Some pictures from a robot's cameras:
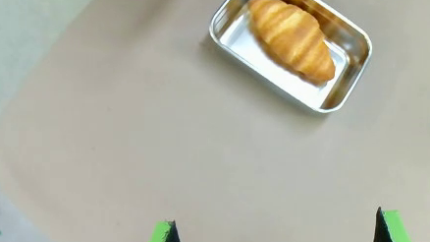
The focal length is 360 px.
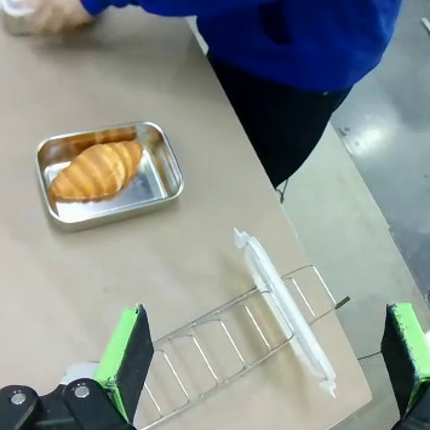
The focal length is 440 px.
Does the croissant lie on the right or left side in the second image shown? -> left
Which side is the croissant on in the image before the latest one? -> right
